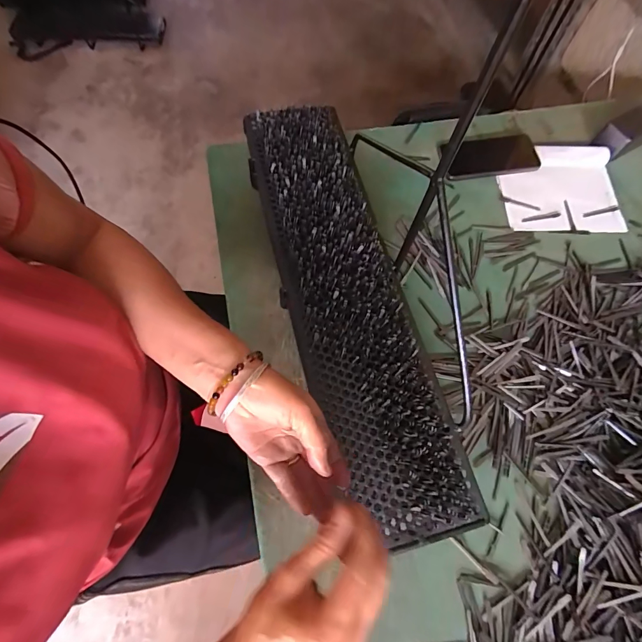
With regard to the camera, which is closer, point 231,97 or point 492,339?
point 492,339

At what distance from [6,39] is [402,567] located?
2.58 metres

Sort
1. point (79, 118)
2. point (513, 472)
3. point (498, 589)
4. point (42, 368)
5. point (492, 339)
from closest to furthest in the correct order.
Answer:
point (42, 368) → point (498, 589) → point (513, 472) → point (492, 339) → point (79, 118)

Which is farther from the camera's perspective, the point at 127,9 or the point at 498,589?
the point at 127,9

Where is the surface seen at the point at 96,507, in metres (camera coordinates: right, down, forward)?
(-0.162, 0.135, 0.266)

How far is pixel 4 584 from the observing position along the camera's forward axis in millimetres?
205

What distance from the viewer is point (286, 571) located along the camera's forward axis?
253 mm

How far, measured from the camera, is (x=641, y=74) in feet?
3.10

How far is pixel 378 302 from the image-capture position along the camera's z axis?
0.44 m

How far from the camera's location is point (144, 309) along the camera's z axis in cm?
32.4

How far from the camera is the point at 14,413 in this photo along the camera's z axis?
9.16 inches

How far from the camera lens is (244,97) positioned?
1.57 metres

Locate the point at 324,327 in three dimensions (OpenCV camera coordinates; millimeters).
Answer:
(4, 8, 424)

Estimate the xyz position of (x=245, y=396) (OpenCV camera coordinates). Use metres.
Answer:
(-0.060, 0.060, 0.293)

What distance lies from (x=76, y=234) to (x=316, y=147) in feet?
1.13

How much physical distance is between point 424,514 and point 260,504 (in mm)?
183

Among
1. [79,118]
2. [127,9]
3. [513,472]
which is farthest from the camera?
[127,9]

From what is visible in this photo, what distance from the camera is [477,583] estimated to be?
403mm

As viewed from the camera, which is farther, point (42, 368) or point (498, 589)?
point (498, 589)

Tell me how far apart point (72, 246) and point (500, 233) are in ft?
1.90

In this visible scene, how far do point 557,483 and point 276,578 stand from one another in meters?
0.37

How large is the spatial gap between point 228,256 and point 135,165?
1140 mm

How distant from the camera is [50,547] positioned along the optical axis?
23.3cm
